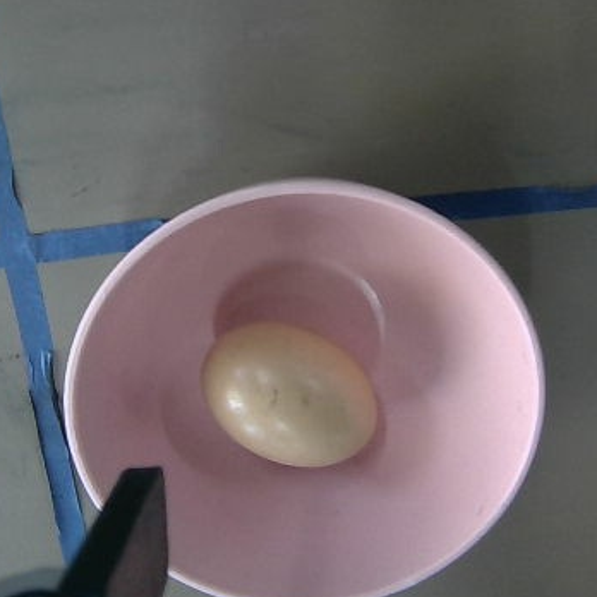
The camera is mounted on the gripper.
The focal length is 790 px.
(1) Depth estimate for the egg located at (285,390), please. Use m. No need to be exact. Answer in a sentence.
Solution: Relative to the camera, the egg located at (285,390) sits at a depth of 0.25 m.
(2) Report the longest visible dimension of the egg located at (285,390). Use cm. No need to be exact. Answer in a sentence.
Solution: End to end, the egg located at (285,390) spans about 6 cm.
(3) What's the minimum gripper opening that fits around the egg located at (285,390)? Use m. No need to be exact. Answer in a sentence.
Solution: A grasp on the egg located at (285,390) requires a jaw opening of about 0.04 m.
